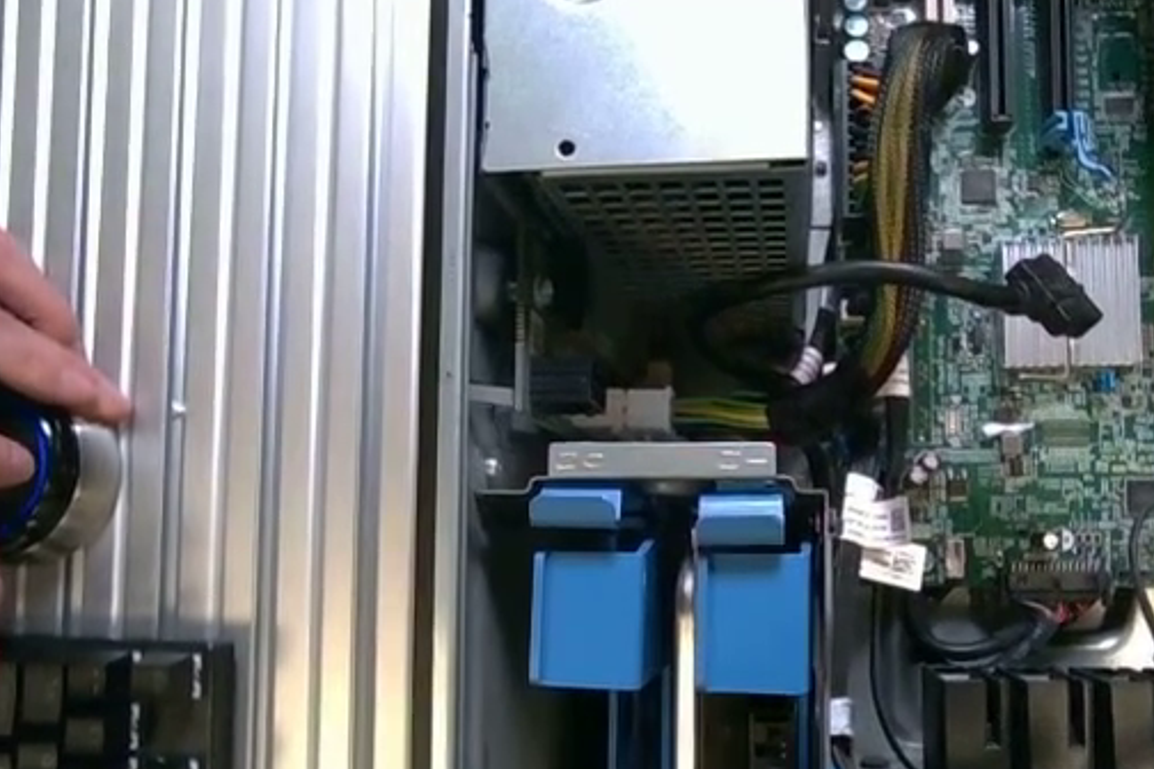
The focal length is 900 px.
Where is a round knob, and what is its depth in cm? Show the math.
Location: (53, 513)
Endpoints: (50, 408), (50, 557)
Apparent span = 557 - 408 = 149 px
Real span ≈ 5.8 cm
Distance from the camera = focal length * real span / apparent span = 900 * 5.8 / 149 = 35.0 cm
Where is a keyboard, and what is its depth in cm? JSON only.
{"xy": [104, 735], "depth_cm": 31.3}
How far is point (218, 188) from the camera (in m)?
0.36
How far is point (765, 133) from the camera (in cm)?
16.6
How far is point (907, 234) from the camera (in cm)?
23.2
